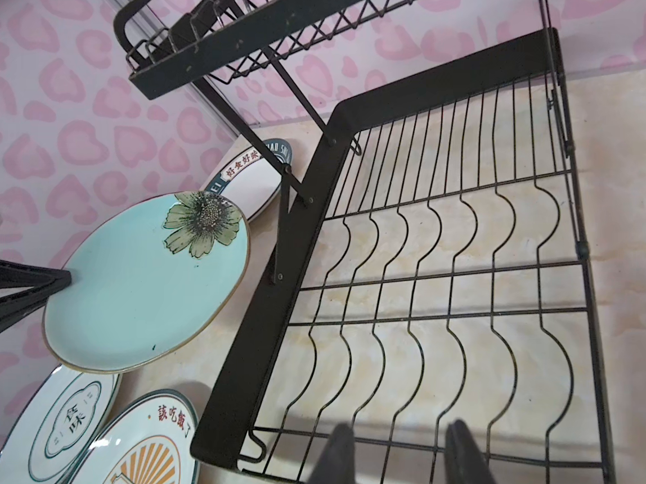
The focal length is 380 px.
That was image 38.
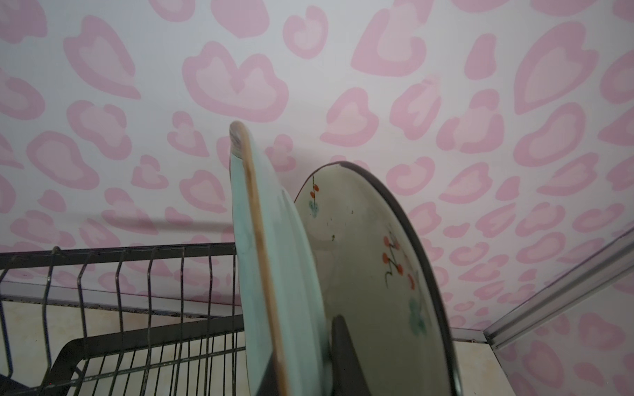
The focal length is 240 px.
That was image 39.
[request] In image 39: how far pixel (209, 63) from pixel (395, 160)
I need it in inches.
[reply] Taking depth into account, pixel (209, 63) and pixel (395, 160) are 8.8 in apart.
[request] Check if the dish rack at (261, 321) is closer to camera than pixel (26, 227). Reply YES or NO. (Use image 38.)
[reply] YES
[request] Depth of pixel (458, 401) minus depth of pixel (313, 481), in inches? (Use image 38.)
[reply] Pixel (458, 401) is farther from the camera than pixel (313, 481) by 7.7 in.
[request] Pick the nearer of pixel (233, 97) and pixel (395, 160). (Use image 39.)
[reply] Looking at pixel (233, 97) and pixel (395, 160), what sits nearer the lens is pixel (233, 97).
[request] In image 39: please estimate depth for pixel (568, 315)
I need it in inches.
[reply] The range from the camera to pixel (568, 315) is 17.6 in.
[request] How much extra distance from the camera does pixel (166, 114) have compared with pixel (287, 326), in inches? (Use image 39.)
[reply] Subtracting the depth of pixel (287, 326) from that of pixel (166, 114) gives 7.0 in.
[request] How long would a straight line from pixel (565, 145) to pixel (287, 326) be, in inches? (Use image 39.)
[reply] The straight-line distance between pixel (565, 145) and pixel (287, 326) is 15.1 in.
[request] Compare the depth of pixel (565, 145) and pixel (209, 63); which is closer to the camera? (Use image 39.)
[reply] Depth-wise, of pixel (565, 145) and pixel (209, 63), the nearer is pixel (209, 63).
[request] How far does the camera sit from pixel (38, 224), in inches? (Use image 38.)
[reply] The range from the camera to pixel (38, 224) is 28.0 in.
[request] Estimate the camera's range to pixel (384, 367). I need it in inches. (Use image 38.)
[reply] The scene depth at pixel (384, 367) is 12.8 in.
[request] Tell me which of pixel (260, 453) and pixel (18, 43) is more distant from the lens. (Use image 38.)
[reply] When pixel (260, 453) and pixel (18, 43) are compared by camera distance, the farther is pixel (18, 43).
